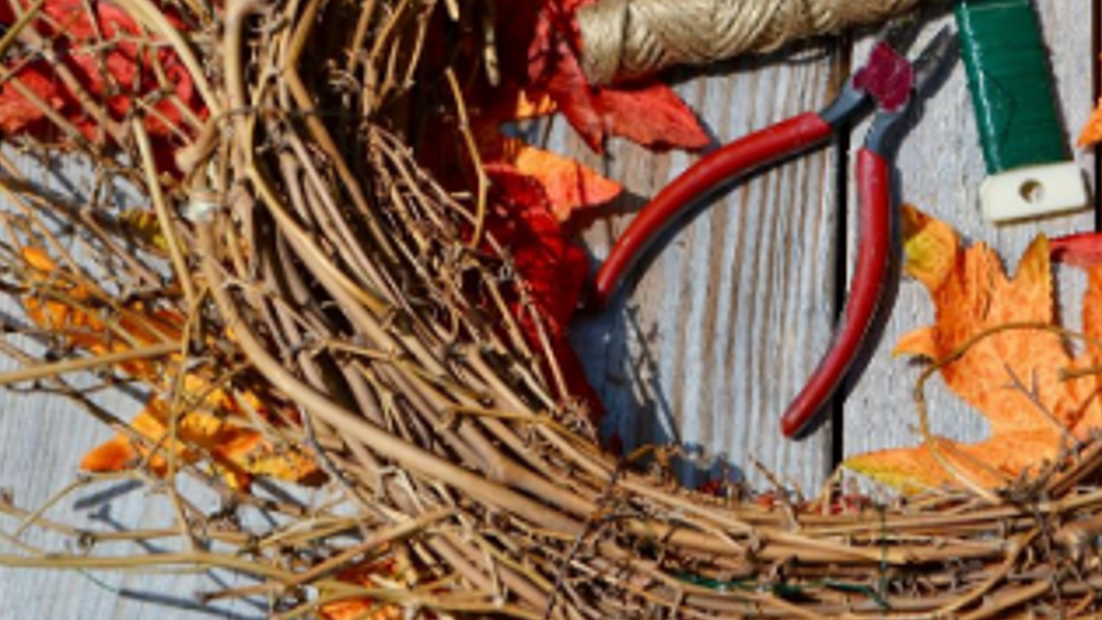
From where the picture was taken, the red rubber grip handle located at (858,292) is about 1.042 m away.
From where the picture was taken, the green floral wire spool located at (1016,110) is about 1.060 m away.
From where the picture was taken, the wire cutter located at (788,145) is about 1.055 m away.
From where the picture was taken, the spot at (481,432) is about 0.976 m away.
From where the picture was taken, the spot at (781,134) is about 1.054 m away.
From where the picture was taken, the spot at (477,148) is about 1.039 m away.
